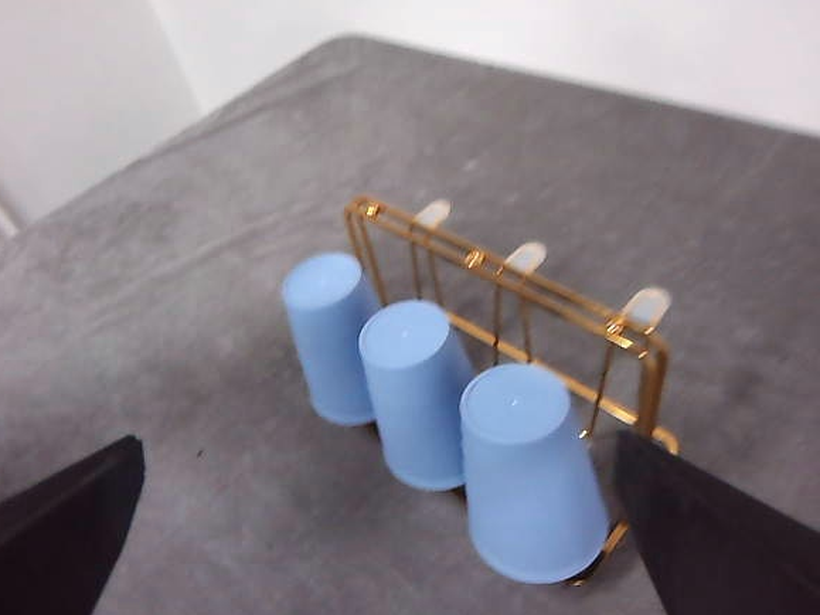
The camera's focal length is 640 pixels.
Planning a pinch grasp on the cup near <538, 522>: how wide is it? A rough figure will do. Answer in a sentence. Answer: From the image, the width of the cup near <538, 522> is estimated at 7 centimeters.
